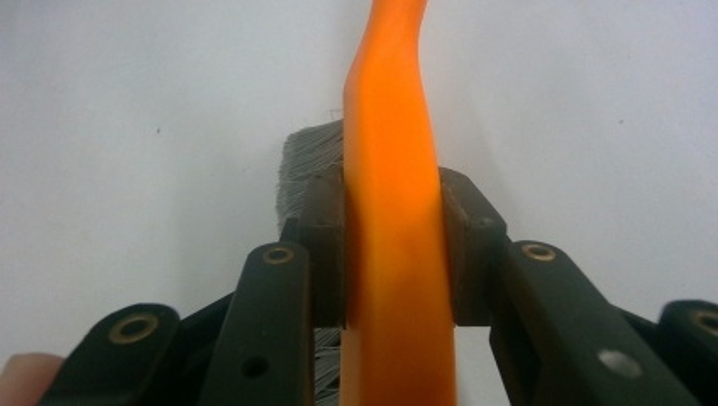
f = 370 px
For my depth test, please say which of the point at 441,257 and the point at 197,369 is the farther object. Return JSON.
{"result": "point at 441,257"}

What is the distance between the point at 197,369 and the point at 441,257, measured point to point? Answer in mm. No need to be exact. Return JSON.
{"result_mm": 53}

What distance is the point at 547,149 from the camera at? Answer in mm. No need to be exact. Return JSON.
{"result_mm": 157}

